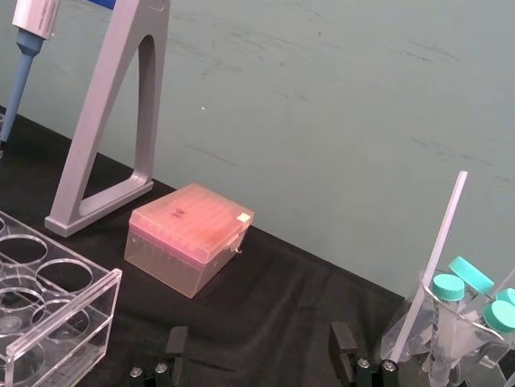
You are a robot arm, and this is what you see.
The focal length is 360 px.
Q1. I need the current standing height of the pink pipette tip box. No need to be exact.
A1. 56 millimeters

